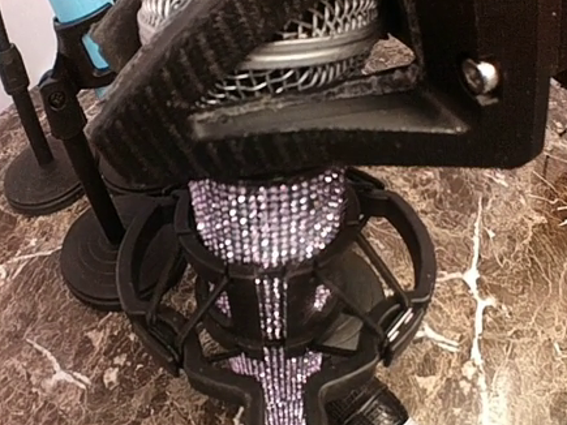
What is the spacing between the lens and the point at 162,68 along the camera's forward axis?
0.064 meters

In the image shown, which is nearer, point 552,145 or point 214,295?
point 214,295

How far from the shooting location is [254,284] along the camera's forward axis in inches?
4.07

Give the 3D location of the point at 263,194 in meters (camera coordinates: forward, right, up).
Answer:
(0.093, -0.004, 0.004)

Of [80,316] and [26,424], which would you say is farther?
[80,316]

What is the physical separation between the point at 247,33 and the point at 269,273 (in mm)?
57

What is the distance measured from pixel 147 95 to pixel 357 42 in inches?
1.41

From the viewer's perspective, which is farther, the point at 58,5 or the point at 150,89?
the point at 58,5

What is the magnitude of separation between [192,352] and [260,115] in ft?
0.206

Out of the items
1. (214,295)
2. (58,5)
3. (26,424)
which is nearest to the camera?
(214,295)

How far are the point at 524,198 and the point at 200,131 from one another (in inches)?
16.54

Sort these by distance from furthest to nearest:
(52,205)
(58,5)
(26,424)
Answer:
(52,205) → (26,424) → (58,5)

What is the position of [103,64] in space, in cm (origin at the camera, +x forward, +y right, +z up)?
(23.4, -10.4, 8.5)

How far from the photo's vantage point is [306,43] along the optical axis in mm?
68

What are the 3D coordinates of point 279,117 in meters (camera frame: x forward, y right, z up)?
(0.074, -0.001, 0.016)

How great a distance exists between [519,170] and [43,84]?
447 millimetres

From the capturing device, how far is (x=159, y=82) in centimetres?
6.6

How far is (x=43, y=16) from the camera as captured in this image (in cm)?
54.4

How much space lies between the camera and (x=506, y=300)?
1.077 ft

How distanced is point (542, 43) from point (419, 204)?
353 mm

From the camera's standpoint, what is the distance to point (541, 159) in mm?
450

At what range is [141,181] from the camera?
7.7cm

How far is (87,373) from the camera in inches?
11.37
